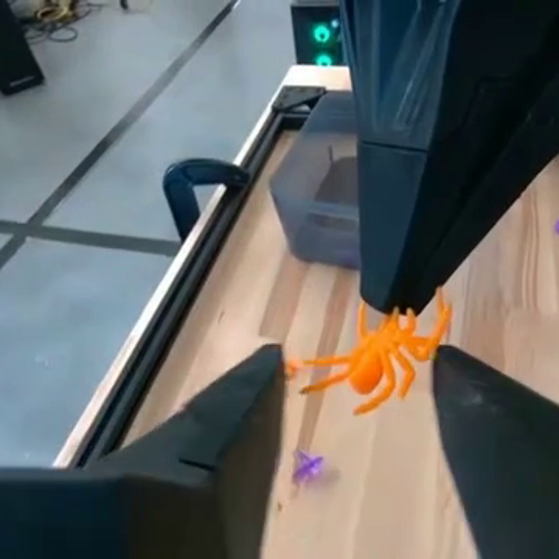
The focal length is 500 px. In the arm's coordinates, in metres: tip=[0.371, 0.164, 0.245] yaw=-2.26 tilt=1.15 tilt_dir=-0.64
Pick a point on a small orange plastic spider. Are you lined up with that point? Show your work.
Small orange plastic spider: at (373, 361)
Where the gripper would land if lowered straight down: (364, 371)
Error right in the picture ≈ 0.001 m
Error up in the picture ≈ 0.000 m
Picture right, in the arm's axes = (cos(yaw), sin(yaw)) = (cos(-2.26), sin(-2.26)) = (-0.636, -0.772)
Picture up, in the arm's axes = (-sin(yaw), cos(yaw)) = (0.772, -0.636)
Move = error right × picture right + error up × picture up = 0.001 × (-0.636, -0.772) + 0.000 × (0.772, -0.636) = (-0.001, -0.001) m
Goal = tip + move = (0.371, 0.164) + (-0.001, -0.001) = (0.370, 0.163) m
Distance to move = √((-0.001)² + (-0.001)²) = 0.001 m
Lined up (within 0.02 m)? 0.001 < 0.02, so yes
